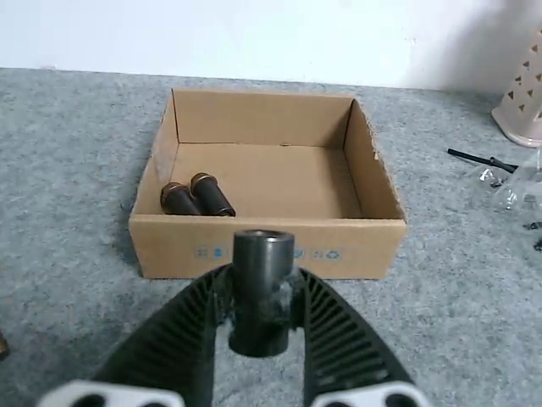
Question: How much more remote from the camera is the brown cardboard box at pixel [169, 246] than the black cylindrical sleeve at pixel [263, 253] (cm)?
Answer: 9.4

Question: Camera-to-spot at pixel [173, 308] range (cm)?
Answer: 10.2

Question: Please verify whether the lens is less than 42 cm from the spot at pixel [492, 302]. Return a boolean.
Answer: true

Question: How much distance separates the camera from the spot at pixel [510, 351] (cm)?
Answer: 21.6

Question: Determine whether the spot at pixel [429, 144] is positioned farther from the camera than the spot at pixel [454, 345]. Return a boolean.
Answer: true

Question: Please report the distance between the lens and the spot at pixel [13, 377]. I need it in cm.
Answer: 18.3

